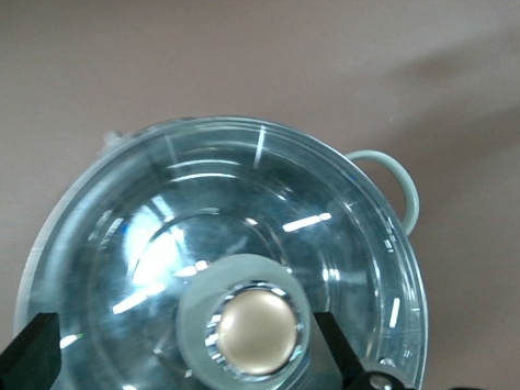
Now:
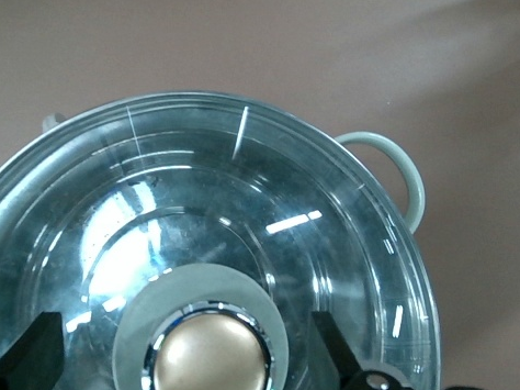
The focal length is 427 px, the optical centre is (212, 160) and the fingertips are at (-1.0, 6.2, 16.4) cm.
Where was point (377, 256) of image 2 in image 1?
[379, 253]
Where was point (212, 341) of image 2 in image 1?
[258, 309]
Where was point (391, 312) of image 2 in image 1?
[389, 304]
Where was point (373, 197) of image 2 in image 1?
[376, 203]
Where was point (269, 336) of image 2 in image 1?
[300, 306]
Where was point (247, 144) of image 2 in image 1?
[268, 156]
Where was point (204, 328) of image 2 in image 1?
[251, 300]
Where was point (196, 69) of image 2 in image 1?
[225, 88]
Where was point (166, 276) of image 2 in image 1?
[215, 263]
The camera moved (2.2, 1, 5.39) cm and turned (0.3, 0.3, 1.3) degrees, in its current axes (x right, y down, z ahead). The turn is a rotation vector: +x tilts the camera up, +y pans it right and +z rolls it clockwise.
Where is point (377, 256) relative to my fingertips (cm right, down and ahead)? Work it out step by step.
Same point in image 1: (379, 253)
Lens distortion: small
Corrected for the turn = (379, 253) rotated by (-0.3, -0.3, -1.3) degrees = (379, 251)
Disparity in y = 251 − 256 = -5 px, too small to triangulate
Estimated depth ≈ 19.5 cm
Right of the camera = (x − centre x) × depth / focal length = (377 − 212) × 19.5 / 427 = 7.5 cm
Down from the camera = (y − centre y) × depth / focal length = (256 − 160) × 19.5 / 427 = 4.4 cm
Offset = (right, down, depth) − fingertips = (7.5, 4.4, 19.5) − (-1.0, 6.2, 16.4) = (8.5, -1.8, 3.1) cm
Between the fingers? no
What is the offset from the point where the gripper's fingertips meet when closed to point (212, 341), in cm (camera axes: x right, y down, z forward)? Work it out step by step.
Same point in image 1: (258, 309)
Lens distortion: small
Corrected for the turn = (258, 309) rotated by (-0.3, -0.3, -1.3) degrees = (259, 310)
Disparity in x = 259 − 212 = 47 px
Pixels from centre = 259 − 212 = 47 px
Depth = (focal length × move right − pixels from centre × move ahead) / disparity = (427 × 2.2 − 47 × 5.39) / 47 = (939.4 − 253.33) / 47 = 686.07 / 47 = 14.6 cm
Right of the camera = (x − centre x) × depth / focal length = (212 − 212) × 14.6 / 427 = 0.0 cm
Down from the camera = (y − centre y) × depth / focal length = (341 − 160) × 14.6 / 427 = 6.2 cm
Offset = (right, down, depth) − fingertips = (0.0, 6.2, 14.6) − (-1.0, 6.2, 16.4) = (1.0, 0.0, -1.8) cm
Between the fingers? yes
